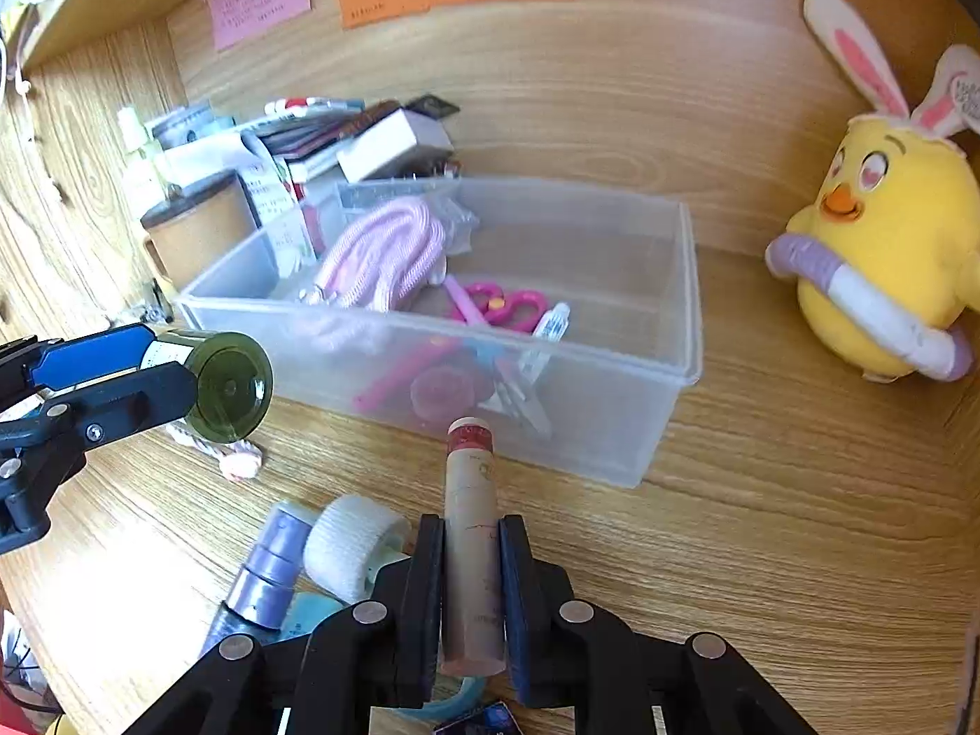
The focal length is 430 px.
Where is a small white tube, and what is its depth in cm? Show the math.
Location: (472, 557)
Opposite edges: (444, 547), (498, 547)
Size in pixels = 498 − 444 = 54 px
Actual size ≈ 1.4 cm
Depth = focal length × actual size / size in pixels = 430 × 1.4 / 54 = 11.1 cm
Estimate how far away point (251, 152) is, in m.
0.26
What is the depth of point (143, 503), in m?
0.20
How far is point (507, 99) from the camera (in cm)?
28.4
